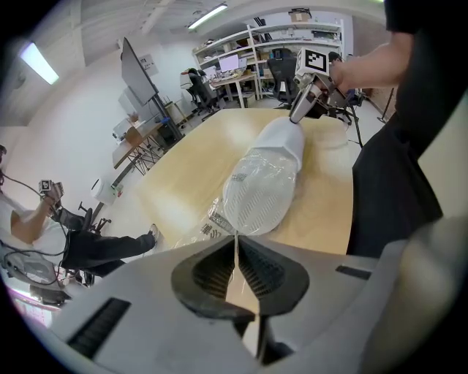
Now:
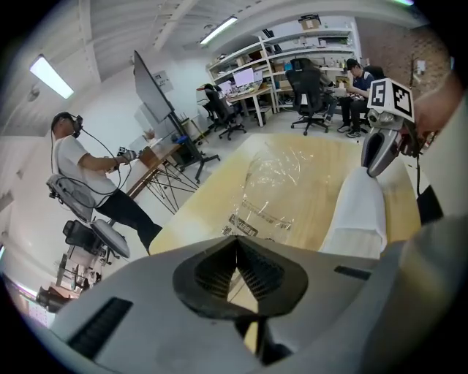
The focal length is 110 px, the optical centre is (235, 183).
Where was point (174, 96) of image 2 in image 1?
[159, 79]
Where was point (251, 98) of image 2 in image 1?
[234, 84]
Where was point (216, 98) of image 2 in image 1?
[199, 82]
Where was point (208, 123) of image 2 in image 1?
[191, 107]
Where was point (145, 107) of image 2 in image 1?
[130, 91]
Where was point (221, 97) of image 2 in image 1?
[204, 81]
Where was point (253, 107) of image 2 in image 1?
[236, 92]
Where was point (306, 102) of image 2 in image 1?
[284, 89]
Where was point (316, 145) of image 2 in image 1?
[264, 113]
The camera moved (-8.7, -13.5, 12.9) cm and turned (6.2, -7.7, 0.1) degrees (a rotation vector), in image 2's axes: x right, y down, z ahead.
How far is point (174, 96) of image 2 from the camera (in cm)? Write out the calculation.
Same point in image 1: (159, 79)
Lens distortion: too large to triangulate
Estimated depth ≈ 212.9 cm
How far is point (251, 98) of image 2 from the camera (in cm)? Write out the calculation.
Same point in image 1: (234, 84)
Lens distortion: too large to triangulate
Estimated depth ≈ 292.6 cm
